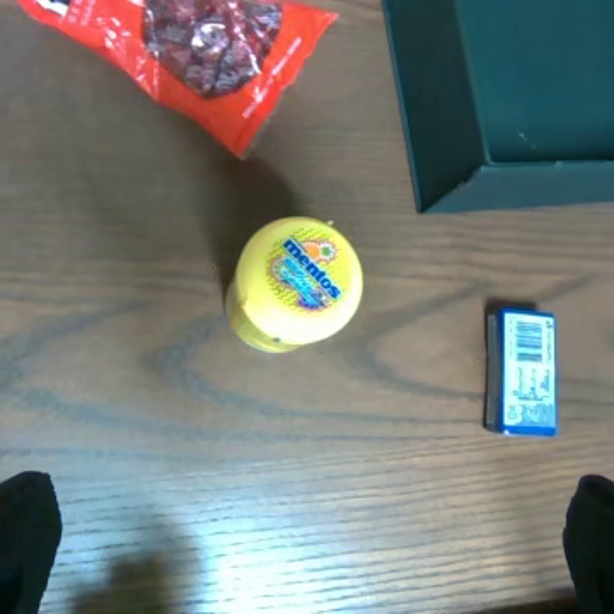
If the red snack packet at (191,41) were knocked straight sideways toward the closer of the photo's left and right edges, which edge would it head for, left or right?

left

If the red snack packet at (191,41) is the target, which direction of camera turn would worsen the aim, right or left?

right

